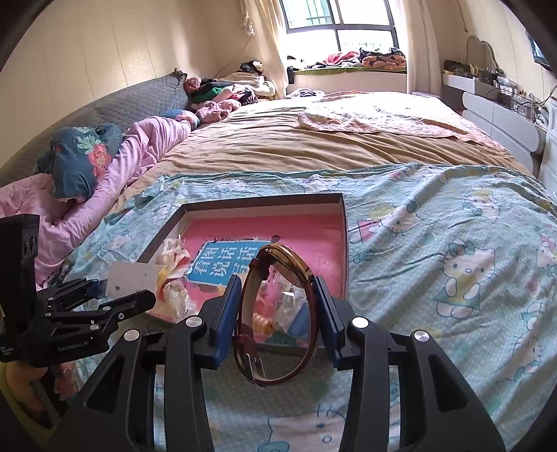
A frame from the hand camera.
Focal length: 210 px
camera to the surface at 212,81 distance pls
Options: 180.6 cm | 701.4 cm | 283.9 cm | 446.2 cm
180.6 cm
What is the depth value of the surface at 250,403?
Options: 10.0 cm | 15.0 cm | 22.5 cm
15.0 cm
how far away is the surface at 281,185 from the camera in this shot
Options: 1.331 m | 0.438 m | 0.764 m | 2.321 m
0.438 m
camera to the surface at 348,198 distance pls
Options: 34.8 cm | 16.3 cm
34.8 cm
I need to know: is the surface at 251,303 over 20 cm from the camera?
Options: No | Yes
No
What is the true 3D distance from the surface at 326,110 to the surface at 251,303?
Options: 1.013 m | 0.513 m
1.013 m
